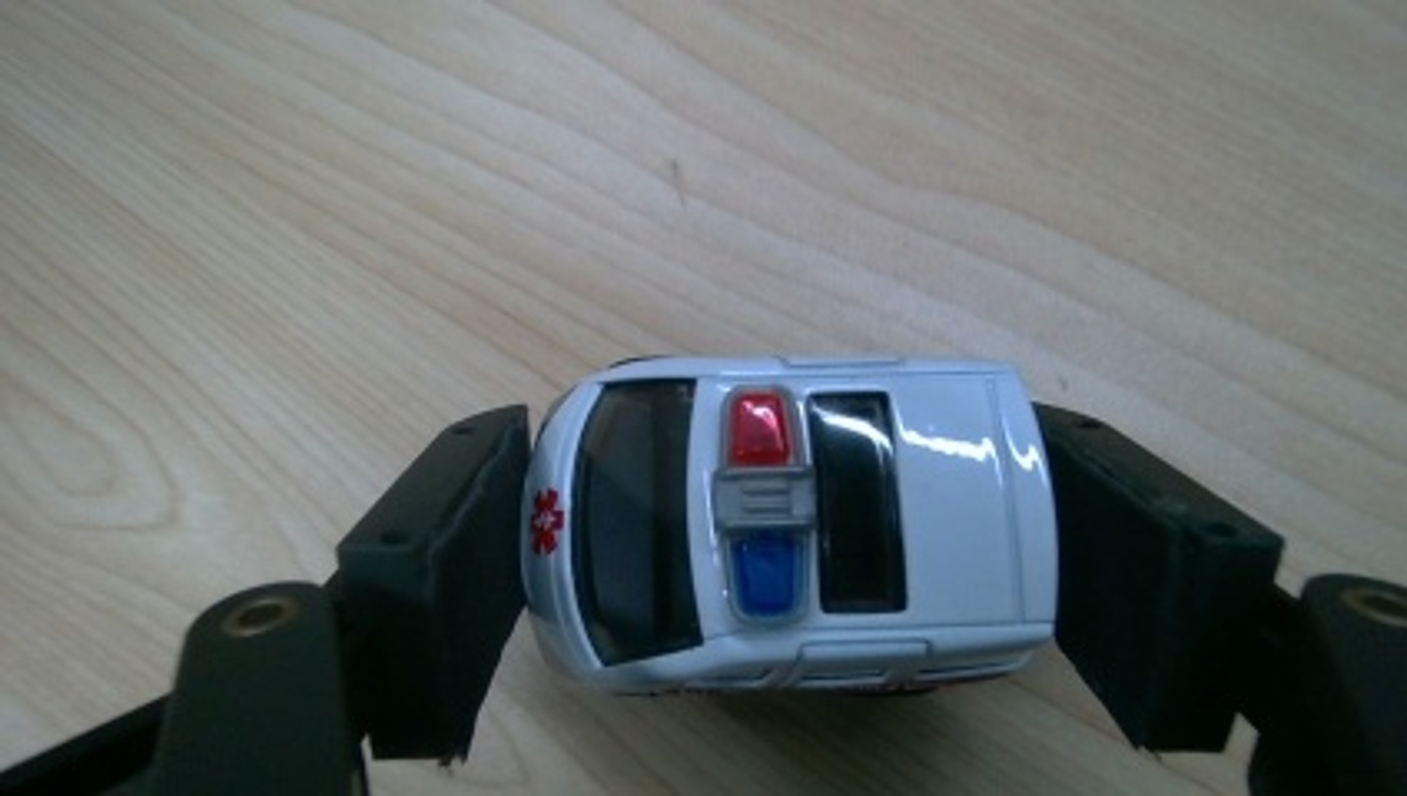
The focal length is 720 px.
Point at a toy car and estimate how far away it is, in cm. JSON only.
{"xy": [788, 512], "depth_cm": 7.1}
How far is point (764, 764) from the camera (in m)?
0.11
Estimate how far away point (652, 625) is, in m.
0.07
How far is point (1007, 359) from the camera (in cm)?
12.8
